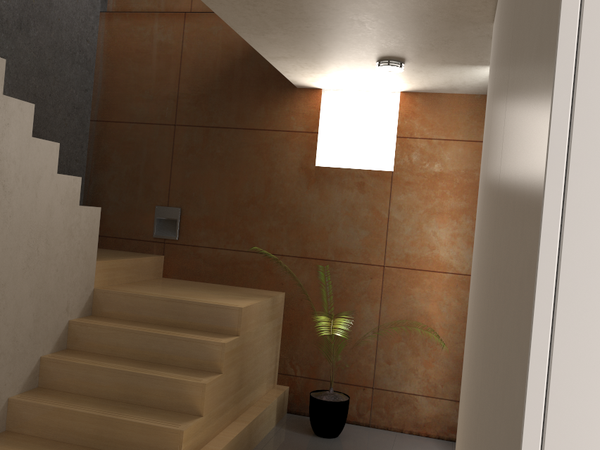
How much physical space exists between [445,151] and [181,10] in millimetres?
2502

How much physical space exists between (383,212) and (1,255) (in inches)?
103

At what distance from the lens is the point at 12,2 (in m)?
4.28

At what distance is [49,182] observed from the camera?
3.60 m

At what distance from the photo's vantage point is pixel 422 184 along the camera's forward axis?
4626 mm

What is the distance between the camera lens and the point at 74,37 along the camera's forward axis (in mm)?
4987

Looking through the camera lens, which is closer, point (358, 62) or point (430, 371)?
point (358, 62)

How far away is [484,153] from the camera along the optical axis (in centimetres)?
266

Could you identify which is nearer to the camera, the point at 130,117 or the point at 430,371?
the point at 430,371

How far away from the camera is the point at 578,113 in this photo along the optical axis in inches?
25.7

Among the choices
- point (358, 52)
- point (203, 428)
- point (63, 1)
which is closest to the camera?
point (203, 428)

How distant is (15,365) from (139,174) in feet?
6.94

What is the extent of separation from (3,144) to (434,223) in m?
2.91

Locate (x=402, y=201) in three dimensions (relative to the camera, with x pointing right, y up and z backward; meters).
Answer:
(0.76, 0.18, -4.66)

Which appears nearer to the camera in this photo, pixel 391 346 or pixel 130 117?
pixel 391 346

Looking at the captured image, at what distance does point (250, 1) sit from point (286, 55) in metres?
0.95

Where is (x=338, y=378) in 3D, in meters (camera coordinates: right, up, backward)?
(0.29, -1.17, -4.76)

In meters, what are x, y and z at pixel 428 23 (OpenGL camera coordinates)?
(0.63, 0.99, -3.07)

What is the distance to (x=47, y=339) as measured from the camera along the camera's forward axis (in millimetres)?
3723

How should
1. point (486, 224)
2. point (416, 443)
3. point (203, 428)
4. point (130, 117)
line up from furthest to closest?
point (130, 117)
point (416, 443)
point (203, 428)
point (486, 224)

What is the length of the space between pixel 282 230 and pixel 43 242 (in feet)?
6.09

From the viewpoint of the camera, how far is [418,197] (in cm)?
463

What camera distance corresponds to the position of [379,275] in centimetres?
469
